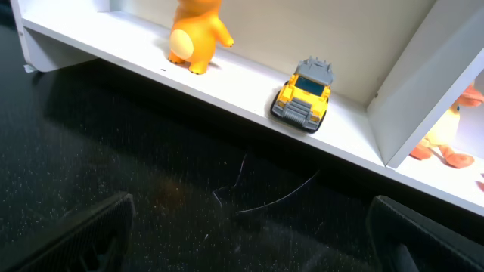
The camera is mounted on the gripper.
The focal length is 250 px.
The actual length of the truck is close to nine centimetres.
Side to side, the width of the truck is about five centimetres.
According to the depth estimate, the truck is twenty-eight centimetres from the camera.
